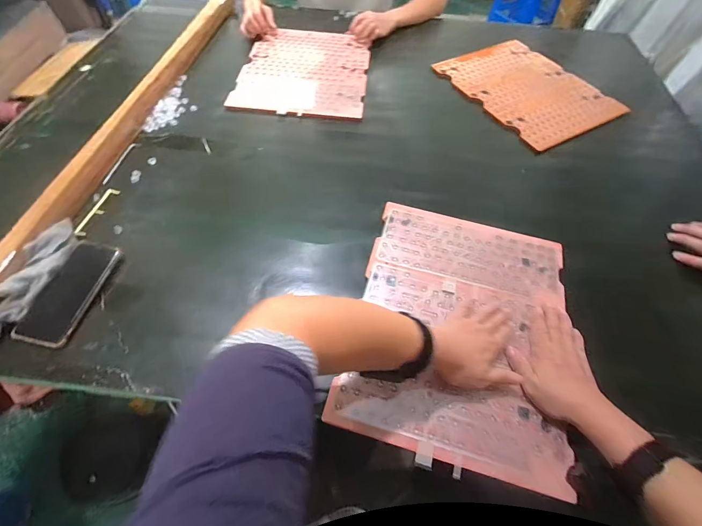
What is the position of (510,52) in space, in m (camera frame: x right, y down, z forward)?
(0.433, -0.569, 0.877)

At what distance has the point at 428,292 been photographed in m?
0.509

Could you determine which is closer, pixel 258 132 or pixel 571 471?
pixel 571 471

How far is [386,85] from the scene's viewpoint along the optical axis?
797mm

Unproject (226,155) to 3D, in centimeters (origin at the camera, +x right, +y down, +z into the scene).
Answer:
(-25.2, -21.8, 65.8)

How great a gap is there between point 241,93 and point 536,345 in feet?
2.588

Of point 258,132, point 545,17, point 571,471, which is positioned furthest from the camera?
point 545,17

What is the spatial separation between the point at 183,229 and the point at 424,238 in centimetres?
42.1

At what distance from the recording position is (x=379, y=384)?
438mm

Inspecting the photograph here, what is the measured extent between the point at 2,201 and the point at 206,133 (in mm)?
378

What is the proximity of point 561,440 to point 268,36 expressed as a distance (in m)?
1.095

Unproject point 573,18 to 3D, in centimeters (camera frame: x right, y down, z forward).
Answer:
(135.0, -148.3, 196.4)

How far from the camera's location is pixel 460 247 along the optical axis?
553 mm

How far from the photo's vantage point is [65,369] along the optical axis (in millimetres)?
431

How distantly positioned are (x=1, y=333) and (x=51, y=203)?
0.213 metres

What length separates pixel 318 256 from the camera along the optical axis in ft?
1.821

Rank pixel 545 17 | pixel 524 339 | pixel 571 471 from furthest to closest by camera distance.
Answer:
pixel 545 17, pixel 524 339, pixel 571 471

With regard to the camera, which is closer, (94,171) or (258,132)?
(94,171)

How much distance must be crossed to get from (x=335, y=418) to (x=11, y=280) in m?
0.506

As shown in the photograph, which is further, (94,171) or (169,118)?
(169,118)

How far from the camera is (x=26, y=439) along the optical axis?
1062mm

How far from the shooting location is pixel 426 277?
52.4 centimetres

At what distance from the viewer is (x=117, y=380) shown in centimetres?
43.5
